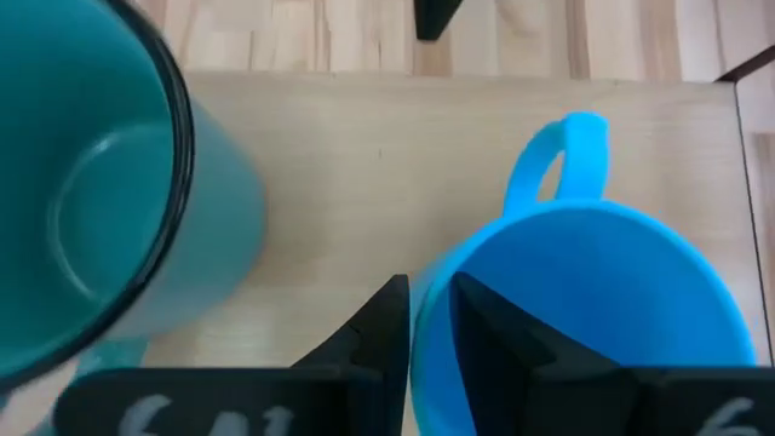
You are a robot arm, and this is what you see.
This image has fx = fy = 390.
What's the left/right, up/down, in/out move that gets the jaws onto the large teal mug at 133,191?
13.9 centimetres to the left; 0.3 centimetres up; 9.1 centimetres forward
